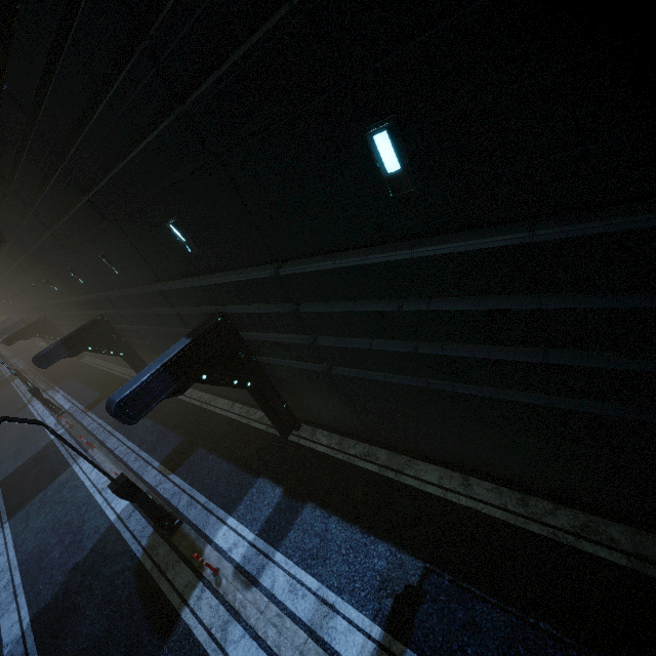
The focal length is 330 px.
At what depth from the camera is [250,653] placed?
674 cm

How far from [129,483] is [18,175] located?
11167mm

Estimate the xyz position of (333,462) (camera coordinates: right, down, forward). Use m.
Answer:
(0.17, 3.99, 9.72)

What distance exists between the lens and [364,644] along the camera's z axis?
6117 mm

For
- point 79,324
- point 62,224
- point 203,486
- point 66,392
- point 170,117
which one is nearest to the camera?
point 170,117

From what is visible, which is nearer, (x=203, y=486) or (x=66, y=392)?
(x=203, y=486)

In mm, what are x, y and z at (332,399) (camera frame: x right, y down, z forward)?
(134, 2067, 9516)

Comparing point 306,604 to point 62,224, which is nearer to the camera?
point 306,604

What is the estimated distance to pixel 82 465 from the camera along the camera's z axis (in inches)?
609

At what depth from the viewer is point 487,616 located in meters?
5.74

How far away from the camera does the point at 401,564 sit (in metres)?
6.91

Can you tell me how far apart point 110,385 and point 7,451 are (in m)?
6.67

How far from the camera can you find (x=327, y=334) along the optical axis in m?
7.23

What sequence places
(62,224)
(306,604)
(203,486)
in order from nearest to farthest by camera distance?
(306,604) → (203,486) → (62,224)

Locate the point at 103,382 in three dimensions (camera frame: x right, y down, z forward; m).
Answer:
(-16.21, 3.95, 23.62)

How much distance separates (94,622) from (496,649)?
9.89 m

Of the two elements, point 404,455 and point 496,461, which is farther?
point 404,455

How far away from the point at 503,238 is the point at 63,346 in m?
19.5

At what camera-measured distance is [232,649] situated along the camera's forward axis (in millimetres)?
6926

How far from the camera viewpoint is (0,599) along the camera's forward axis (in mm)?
10773

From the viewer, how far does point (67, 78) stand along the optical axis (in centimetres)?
657

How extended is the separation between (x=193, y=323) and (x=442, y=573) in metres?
9.69

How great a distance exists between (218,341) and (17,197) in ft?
37.3
